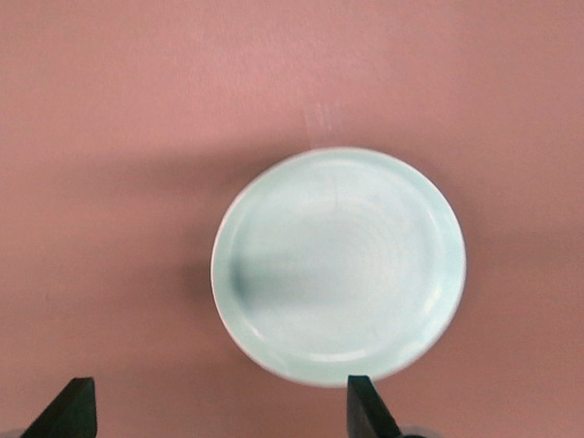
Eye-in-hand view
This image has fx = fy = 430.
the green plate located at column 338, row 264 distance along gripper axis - 6.3 inches.
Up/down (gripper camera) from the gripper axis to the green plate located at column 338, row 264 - Up.
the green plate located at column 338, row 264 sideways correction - Right: 3.1 inches.
